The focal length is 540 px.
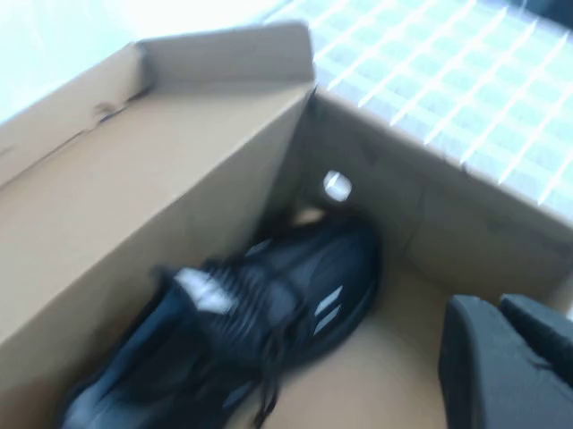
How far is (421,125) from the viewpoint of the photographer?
1.832 ft

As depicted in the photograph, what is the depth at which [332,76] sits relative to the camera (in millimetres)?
603

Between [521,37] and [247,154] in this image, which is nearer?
[247,154]

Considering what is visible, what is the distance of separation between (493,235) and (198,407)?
22.0 centimetres

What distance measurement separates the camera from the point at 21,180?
1.364 feet

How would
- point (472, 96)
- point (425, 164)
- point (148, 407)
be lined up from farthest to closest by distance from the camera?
point (472, 96) → point (425, 164) → point (148, 407)

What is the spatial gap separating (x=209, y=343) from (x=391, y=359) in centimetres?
15.6

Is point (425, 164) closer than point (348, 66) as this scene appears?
Yes

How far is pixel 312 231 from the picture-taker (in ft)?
1.365

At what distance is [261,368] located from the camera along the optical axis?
32.7cm

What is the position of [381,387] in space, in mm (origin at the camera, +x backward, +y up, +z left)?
(-387, -114, -70)

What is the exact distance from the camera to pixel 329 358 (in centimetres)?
40.0

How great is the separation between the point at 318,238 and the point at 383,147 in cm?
8.4

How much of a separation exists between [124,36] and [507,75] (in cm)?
40.5

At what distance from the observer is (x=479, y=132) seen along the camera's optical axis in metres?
0.554

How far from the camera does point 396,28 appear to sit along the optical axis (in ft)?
2.165

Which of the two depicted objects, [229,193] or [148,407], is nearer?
[148,407]

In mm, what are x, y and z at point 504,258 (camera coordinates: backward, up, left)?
(-374, -22, -151)

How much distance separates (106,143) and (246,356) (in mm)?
205

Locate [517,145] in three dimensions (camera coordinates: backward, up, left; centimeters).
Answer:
(-54.5, 8.1, -23.2)

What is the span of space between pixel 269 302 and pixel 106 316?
0.325 ft

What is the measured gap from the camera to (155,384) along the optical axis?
1.003 ft

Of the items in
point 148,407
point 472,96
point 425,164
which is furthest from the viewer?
point 472,96
